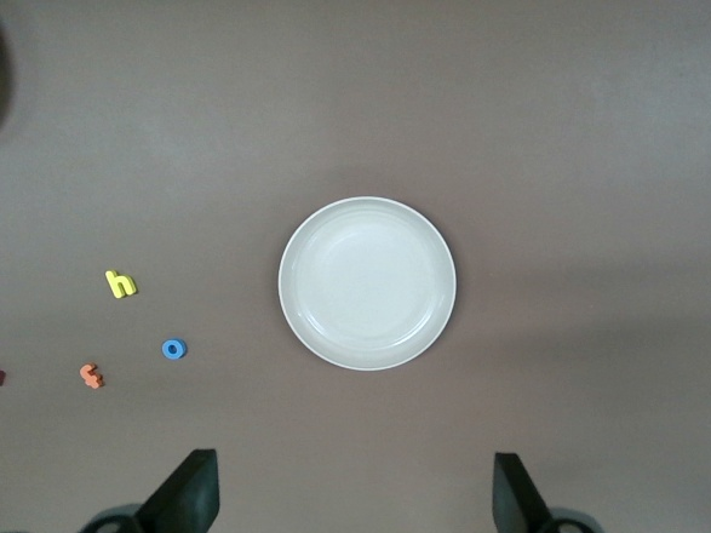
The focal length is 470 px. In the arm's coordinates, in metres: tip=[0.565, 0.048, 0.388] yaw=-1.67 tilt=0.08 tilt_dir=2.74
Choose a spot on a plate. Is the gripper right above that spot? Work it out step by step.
Plate: at (367, 269)
Spot straight below the gripper: (385, 282)
Gap right in the picture ≈ -0.020 m
Gap up in the picture ≈ 0.015 m
Picture right, in the arm's axes = (cos(yaw), sin(yaw)) = (cos(-1.67), sin(-1.67)) = (-0.099, -0.995)
Picture up, in the arm's axes = (-sin(yaw), cos(yaw)) = (0.995, -0.099)
Move = gap right × picture right + gap up × picture up = -0.020 × (-0.099, -0.995) + 0.015 × (0.995, -0.099) = (0.017, 0.018) m
Target = tip + move = (0.565, 0.048) + (0.017, 0.018) = (0.582, 0.066) m
Distance to move = √(0.017² + 0.018²) = 0.025 m
Lined up (within 0.02 m)? 0.025 ≥ 0.02, so no
